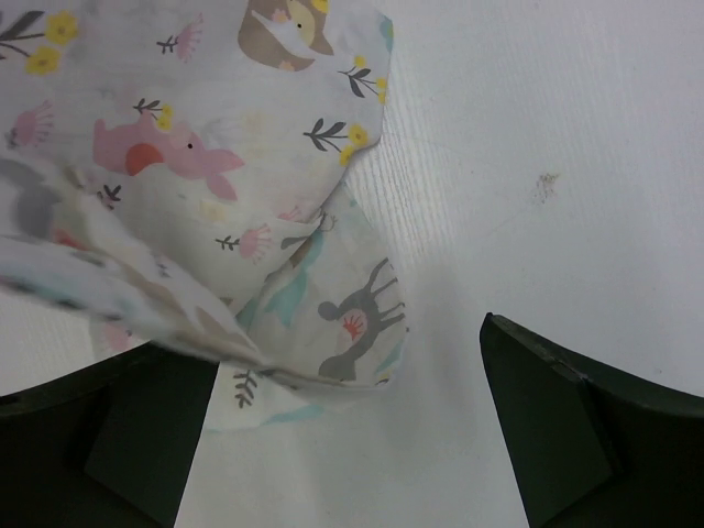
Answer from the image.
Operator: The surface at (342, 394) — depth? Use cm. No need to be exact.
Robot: About 29 centimeters.
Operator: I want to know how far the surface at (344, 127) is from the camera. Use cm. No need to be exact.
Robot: Approximately 27 centimeters.
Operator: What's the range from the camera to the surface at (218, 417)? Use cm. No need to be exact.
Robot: About 30 centimeters from the camera.
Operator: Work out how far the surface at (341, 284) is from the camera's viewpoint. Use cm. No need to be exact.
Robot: It's about 28 centimeters away.
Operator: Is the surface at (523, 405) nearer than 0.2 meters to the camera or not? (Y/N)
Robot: Y
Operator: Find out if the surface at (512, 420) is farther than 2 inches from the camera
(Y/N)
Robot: Y
